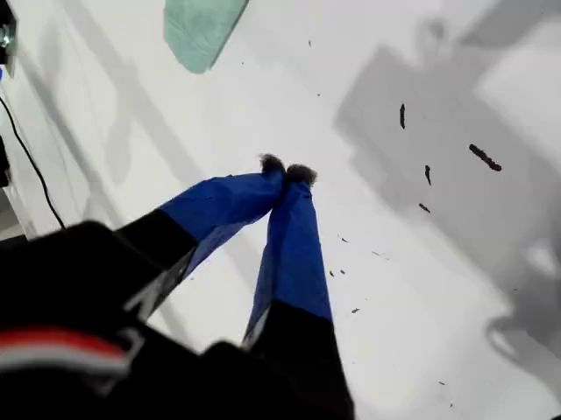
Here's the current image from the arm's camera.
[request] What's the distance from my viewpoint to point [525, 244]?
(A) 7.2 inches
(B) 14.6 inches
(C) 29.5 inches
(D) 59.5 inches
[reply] A
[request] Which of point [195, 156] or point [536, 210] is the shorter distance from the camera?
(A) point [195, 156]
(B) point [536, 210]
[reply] B
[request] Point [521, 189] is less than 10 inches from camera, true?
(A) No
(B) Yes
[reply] B
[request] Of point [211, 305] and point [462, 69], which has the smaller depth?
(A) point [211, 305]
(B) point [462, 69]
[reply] B
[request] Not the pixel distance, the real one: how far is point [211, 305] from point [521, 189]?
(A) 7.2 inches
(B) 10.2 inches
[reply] B
